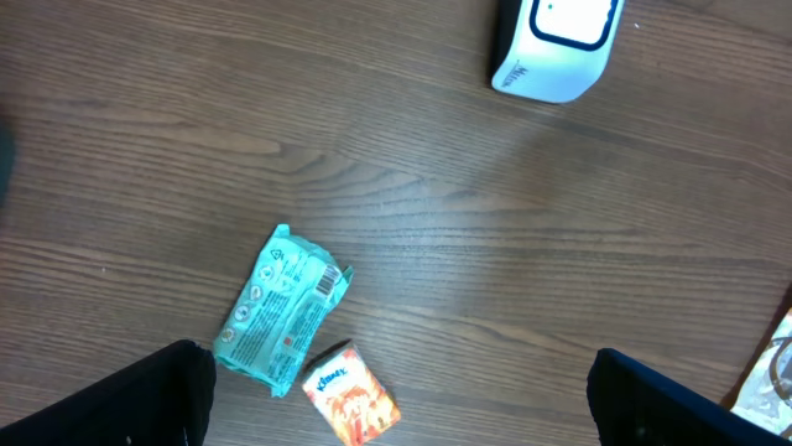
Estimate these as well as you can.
the orange packet at (350, 398) left/right from fingers - left by 3.8 cm
tool tip to the teal packet at (298, 283) - 25.2 cm
gripper advance to level with the orange packet at (350, 398) - 16.1 cm
